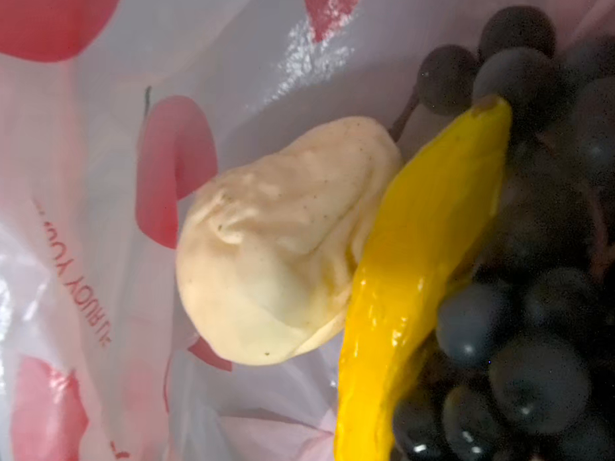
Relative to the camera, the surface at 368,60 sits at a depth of 156 mm.
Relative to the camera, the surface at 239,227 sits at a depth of 129 mm.
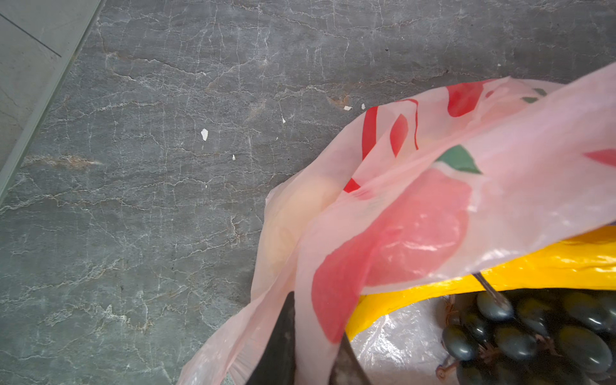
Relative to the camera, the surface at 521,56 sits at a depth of 202 mm.
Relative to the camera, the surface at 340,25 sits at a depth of 211 mm.
